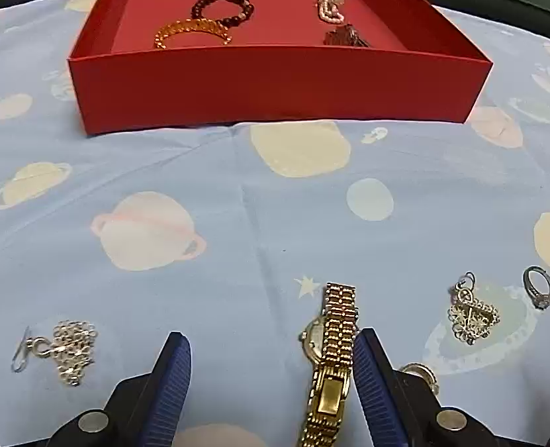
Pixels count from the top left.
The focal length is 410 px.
sensor-to-point at (286,88) distance: 20.9 centimeters.
the point at (64,297) camera range: 15.0 centimeters.
depth reading for the point at (431,314): 16.1 centimeters.
the point at (266,169) distance to camera: 20.2 centimeters.
